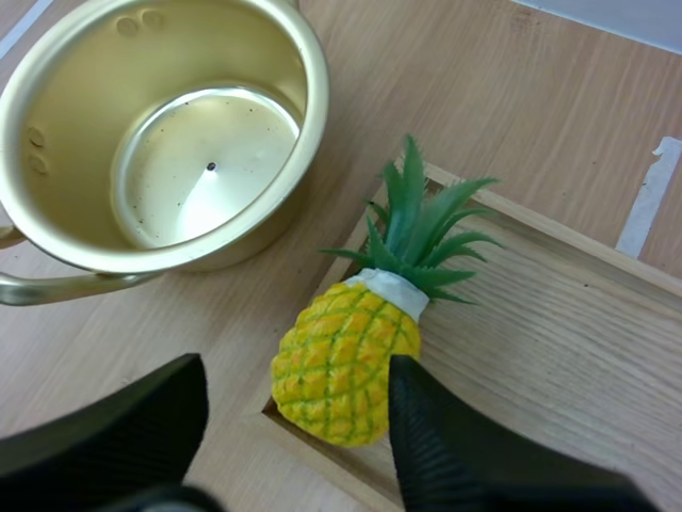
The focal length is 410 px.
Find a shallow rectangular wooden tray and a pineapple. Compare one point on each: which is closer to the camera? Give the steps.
Shallow rectangular wooden tray: pixel (567, 354), depth ≈ 20.1 cm
Pineapple: pixel (330, 365), depth ≈ 15.5 cm
Compare the depths: 15.5 < 20.1
Closer: pineapple
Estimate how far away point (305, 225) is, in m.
0.245
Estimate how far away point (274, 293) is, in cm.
23.5
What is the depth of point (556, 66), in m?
0.259
